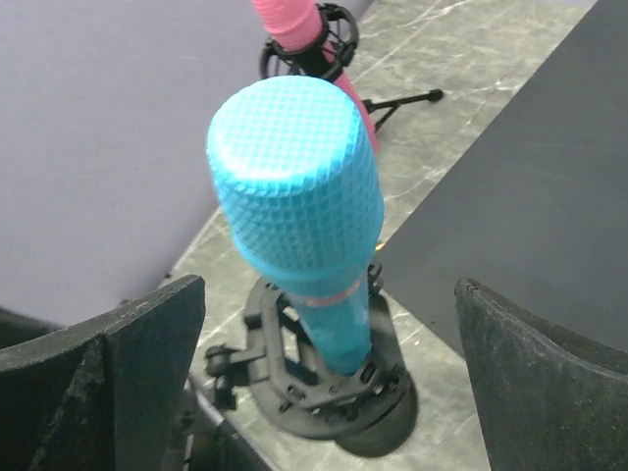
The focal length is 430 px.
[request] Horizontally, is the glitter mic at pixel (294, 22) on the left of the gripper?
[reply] yes
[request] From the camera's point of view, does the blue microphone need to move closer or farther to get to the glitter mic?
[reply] farther
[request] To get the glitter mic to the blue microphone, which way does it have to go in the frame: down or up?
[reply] down
